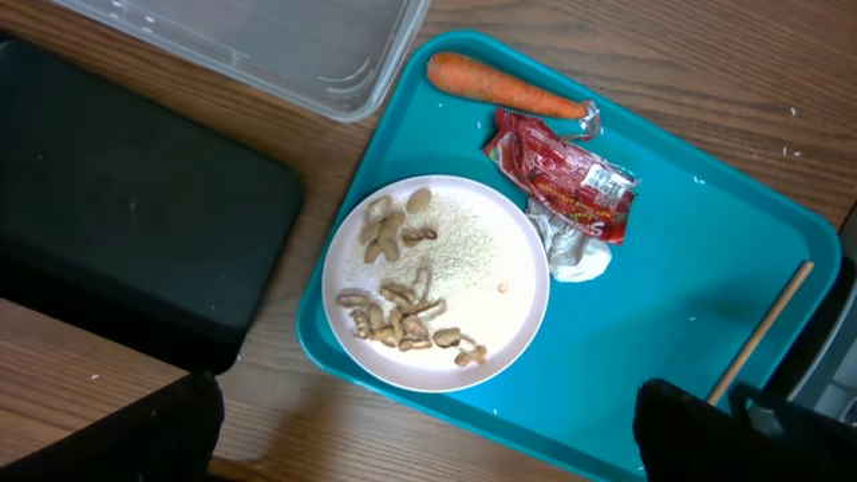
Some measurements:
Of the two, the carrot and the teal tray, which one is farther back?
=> That's the teal tray.
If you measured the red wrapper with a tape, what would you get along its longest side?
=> Looks like 12.2 cm.
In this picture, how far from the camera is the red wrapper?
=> Around 34.7 cm.
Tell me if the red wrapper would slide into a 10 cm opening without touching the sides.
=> yes
